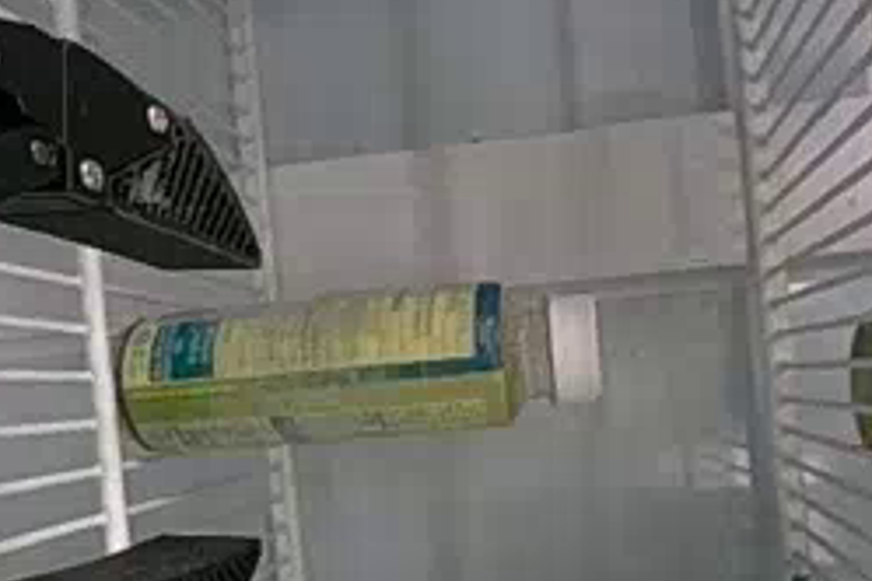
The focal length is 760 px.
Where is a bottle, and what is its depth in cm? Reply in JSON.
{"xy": [330, 369], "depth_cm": 26.9}
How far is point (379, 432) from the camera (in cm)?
28.5
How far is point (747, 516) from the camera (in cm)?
43.2
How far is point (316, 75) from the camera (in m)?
0.450
